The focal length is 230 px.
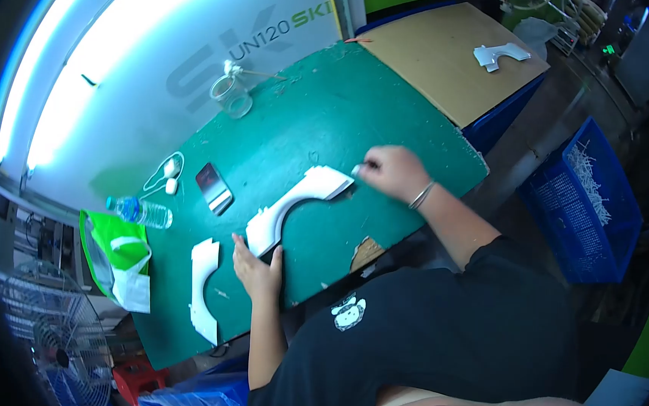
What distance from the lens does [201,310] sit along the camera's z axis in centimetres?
48.6

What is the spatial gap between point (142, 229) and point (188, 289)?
0.311 m

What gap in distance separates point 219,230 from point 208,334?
0.271 m

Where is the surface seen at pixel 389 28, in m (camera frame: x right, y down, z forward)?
(0.199, -0.576, 0.584)

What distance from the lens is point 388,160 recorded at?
0.370 m

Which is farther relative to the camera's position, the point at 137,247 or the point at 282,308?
the point at 137,247

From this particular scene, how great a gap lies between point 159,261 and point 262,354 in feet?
1.451

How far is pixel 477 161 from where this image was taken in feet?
1.417

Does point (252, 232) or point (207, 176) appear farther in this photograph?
point (207, 176)

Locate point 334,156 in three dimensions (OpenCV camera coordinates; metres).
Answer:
(0.021, -0.105, 0.518)

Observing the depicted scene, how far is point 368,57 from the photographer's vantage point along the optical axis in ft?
1.889

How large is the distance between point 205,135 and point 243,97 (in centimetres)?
16.9

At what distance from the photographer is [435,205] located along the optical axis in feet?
1.200

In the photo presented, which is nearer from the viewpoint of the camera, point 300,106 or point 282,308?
point 282,308

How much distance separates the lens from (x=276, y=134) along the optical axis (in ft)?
1.876

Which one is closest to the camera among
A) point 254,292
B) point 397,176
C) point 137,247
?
point 397,176

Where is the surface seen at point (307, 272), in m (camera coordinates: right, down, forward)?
(-0.037, 0.143, 0.468)

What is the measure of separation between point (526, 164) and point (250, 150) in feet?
5.157

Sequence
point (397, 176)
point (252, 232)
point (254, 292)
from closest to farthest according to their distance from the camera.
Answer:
point (397, 176) < point (254, 292) < point (252, 232)

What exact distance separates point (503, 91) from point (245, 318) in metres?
0.899

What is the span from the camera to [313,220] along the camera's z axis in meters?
0.492

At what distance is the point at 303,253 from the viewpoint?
48.0cm

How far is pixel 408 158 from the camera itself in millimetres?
371
